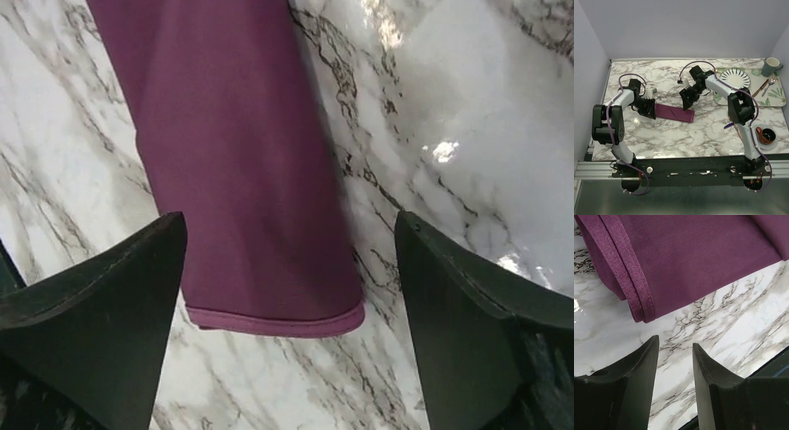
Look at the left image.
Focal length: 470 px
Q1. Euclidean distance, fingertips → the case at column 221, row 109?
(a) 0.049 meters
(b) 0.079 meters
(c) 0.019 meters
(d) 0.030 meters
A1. a

